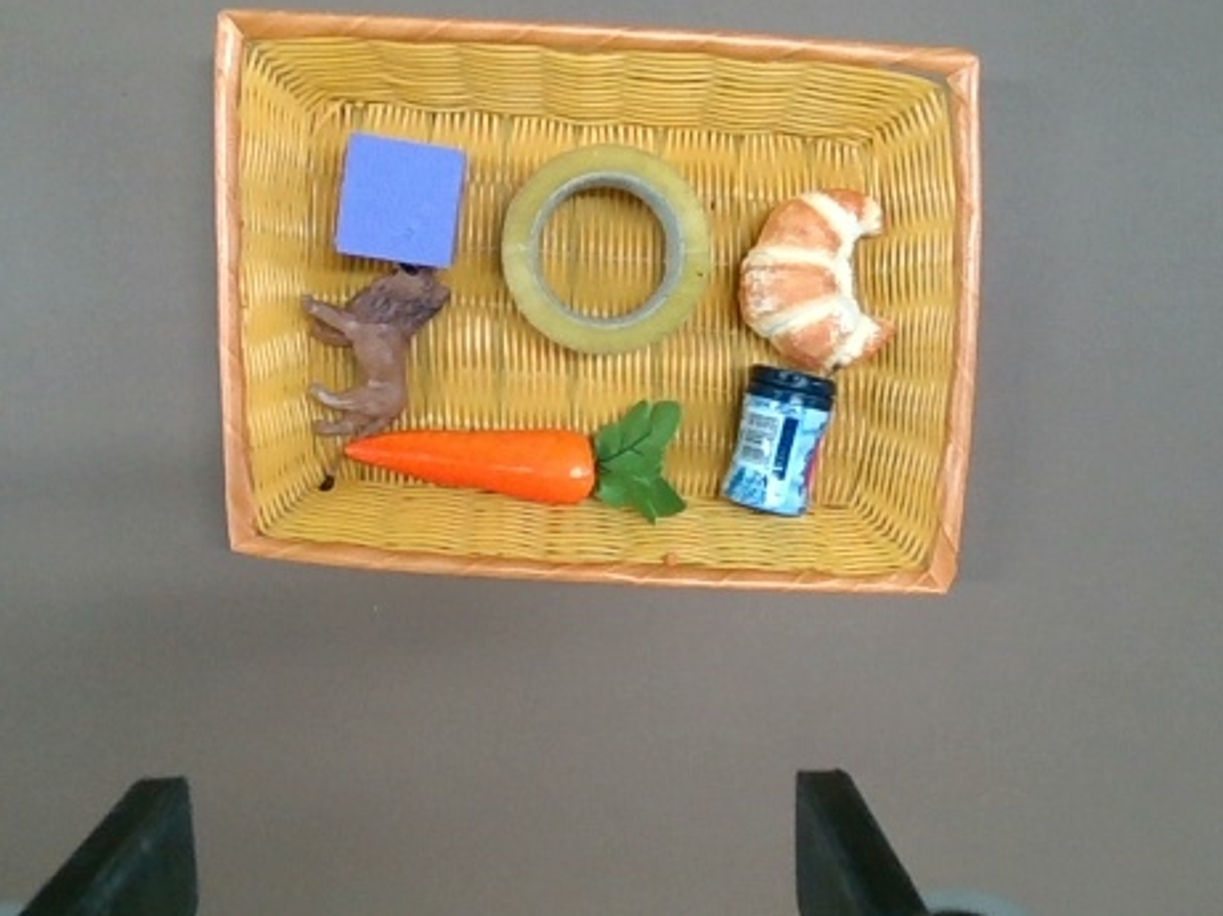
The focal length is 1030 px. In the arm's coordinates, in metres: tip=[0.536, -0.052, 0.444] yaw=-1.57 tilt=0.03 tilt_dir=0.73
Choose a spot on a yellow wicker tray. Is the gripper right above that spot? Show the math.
Yellow wicker tray: at (587, 35)
Where the gripper would land: (553, 452)
Gap right in the picture ≈ 0.021 m
Gap up in the picture ≈ 0.216 m
Picture right, in the arm's axes = (cos(yaw), sin(yaw)) = (cos(-1.57), sin(-1.57)) = (0.001, -1.000)
Picture up, in the arm's axes = (-sin(yaw), cos(yaw)) = (1.000, 0.001)
Move = gap right * picture right + gap up * picture up = 0.021 * (0.001, -1.000) + 0.216 * (1.000, 0.001) = (0.216, -0.021) m
Target = tip + move = (0.536, -0.052) + (0.216, -0.021) = (0.752, -0.073) m
Distance to move = sqrt(0.216^2 + (-0.021)^2) = 0.217 m
Lined up (within 0.02 m)? 0.217 >= 0.02, so no
